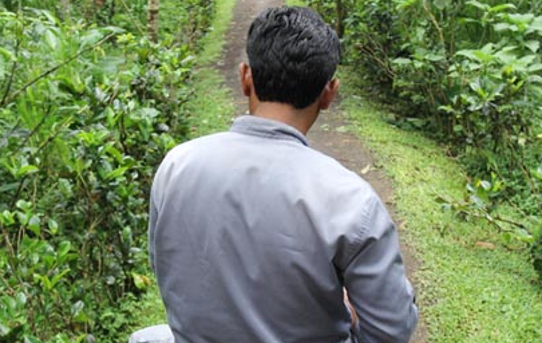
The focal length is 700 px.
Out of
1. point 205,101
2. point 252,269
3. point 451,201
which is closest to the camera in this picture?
point 252,269

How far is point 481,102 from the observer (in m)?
4.37

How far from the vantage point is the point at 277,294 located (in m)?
1.55

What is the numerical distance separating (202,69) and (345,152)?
9.92ft

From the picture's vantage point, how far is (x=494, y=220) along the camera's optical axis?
3.94m

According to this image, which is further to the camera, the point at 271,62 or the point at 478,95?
the point at 478,95

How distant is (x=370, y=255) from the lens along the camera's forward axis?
150 cm

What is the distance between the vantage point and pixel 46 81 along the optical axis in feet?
13.9

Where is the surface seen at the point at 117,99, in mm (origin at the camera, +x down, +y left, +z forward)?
(-401, 864, 3941)

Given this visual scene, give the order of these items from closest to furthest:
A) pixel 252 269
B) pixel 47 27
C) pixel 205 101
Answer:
pixel 252 269 < pixel 47 27 < pixel 205 101

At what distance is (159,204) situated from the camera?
1690 millimetres

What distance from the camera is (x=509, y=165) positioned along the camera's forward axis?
4.69m

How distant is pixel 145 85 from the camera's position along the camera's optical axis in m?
4.59

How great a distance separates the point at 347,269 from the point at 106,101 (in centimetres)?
274

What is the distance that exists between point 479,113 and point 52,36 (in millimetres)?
2668

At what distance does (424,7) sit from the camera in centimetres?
532

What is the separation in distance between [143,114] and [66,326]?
1.31m

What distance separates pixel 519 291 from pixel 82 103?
2.51m

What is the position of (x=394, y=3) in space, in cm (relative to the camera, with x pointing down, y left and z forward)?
(-148, -109, 632)

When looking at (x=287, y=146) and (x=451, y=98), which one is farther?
(x=451, y=98)

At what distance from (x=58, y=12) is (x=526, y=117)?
4.95 m

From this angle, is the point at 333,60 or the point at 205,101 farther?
the point at 205,101

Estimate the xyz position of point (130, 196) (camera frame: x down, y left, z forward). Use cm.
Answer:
(13, 71, 355)
